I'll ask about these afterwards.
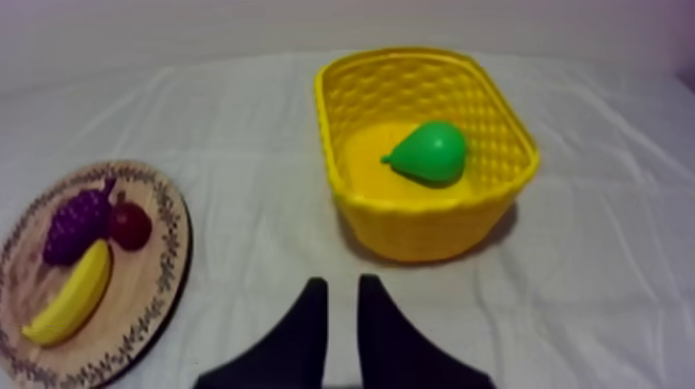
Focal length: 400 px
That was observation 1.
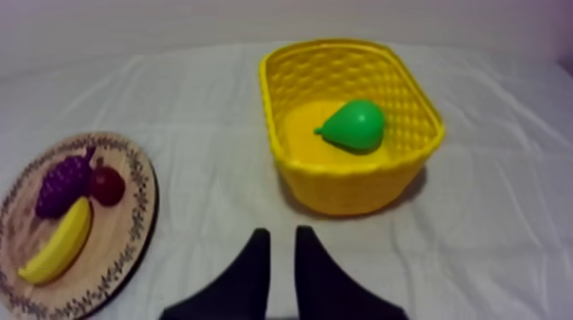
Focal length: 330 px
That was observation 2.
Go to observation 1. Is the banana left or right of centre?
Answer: left
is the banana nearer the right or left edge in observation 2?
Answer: left
